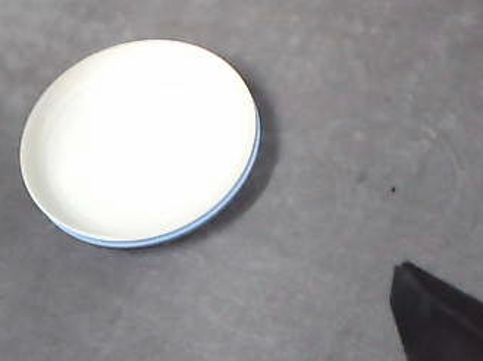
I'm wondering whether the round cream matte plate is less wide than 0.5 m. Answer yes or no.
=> Yes
